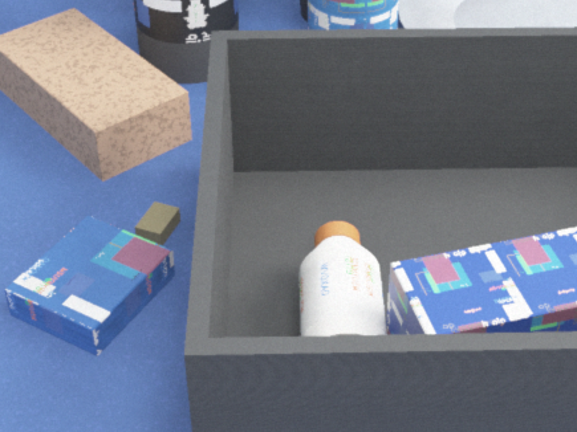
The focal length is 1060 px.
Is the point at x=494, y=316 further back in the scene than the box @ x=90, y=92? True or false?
false
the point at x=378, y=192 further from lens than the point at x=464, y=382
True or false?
true
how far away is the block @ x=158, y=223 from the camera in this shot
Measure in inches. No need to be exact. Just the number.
29
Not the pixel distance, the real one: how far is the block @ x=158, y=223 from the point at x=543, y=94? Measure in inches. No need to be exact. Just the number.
11
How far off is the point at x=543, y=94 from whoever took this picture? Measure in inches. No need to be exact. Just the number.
30
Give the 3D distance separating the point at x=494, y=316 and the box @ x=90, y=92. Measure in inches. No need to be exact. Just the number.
15
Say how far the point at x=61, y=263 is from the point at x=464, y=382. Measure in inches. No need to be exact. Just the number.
12
